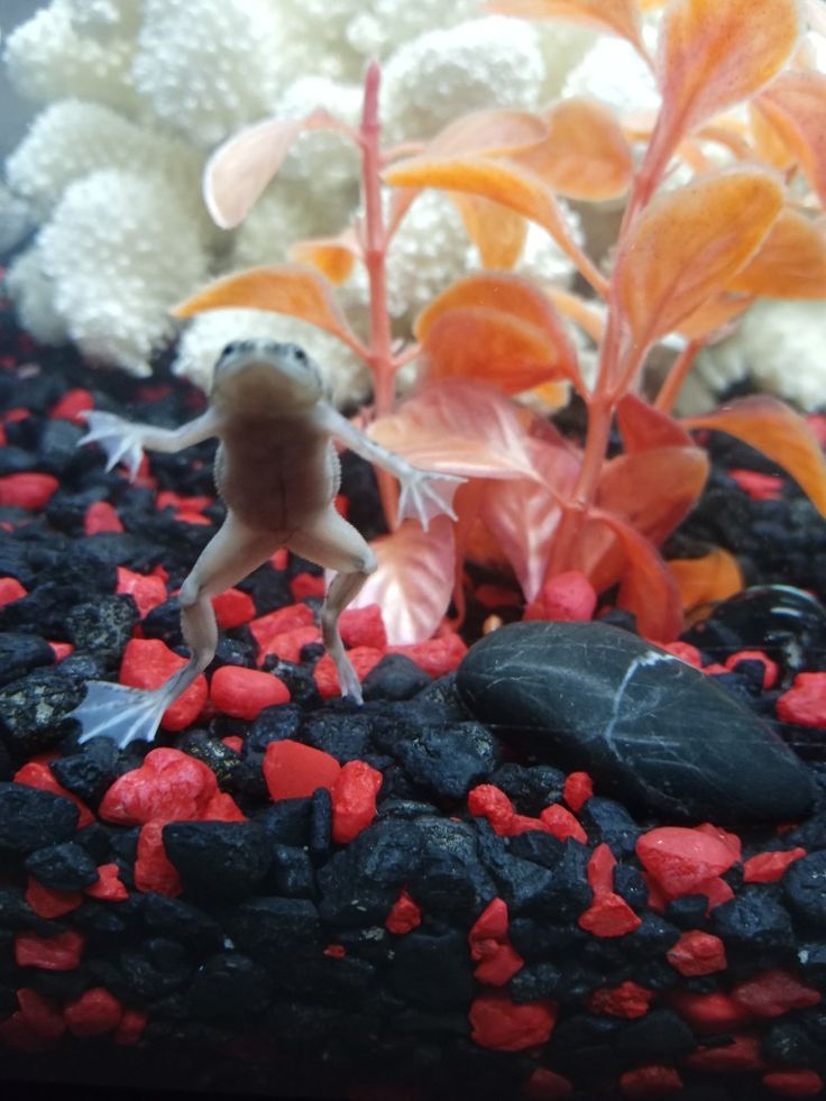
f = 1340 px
Need depth of the red gravel stone at (161, 790) from the camera. (Unit: metres) Leave out the unit. 0.146
Need depth of the black gravel stone at (632, 723) from the camera. (Unit: metres) Leave out the unit. 0.153
Need depth of the frog at (257, 508) from the camera. (Unit: metres) Leave out the unit. 0.146
